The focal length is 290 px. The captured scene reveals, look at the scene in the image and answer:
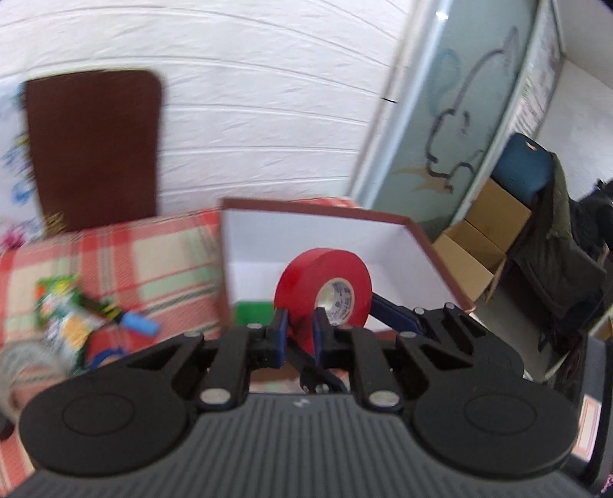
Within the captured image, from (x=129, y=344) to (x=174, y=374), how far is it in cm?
25.3

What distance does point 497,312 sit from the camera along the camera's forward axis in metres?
1.262

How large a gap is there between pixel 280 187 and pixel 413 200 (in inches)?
22.90

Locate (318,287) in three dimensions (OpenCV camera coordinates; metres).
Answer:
(0.011, 0.022, 0.161)

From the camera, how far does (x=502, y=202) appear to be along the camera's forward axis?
1.192 metres

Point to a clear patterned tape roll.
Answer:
(23, 368)

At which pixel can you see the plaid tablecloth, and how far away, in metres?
[115, 264], 0.321 metres

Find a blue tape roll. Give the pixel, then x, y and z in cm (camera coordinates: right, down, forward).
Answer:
(105, 353), at (-19.3, 10.5, 22.6)

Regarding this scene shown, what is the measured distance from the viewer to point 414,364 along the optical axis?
75mm

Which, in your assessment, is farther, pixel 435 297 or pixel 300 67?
pixel 300 67

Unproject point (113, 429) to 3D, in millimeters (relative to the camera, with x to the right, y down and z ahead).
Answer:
(-39, 38, 42)

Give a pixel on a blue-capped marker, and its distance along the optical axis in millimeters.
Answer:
(134,322), 267 millimeters

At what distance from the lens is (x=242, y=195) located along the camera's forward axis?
0.556m

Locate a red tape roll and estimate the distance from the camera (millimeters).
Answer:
(324,285), 163 millimeters

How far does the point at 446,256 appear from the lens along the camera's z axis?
1096 millimetres

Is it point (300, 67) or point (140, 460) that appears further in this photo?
point (300, 67)

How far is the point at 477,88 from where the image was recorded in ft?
2.461

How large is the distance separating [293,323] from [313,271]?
0.031m

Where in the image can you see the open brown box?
(307, 245)

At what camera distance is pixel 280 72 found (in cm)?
42.3

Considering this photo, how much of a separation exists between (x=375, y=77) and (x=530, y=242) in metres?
1.240

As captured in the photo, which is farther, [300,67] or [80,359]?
[300,67]

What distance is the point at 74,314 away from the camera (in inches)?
8.51
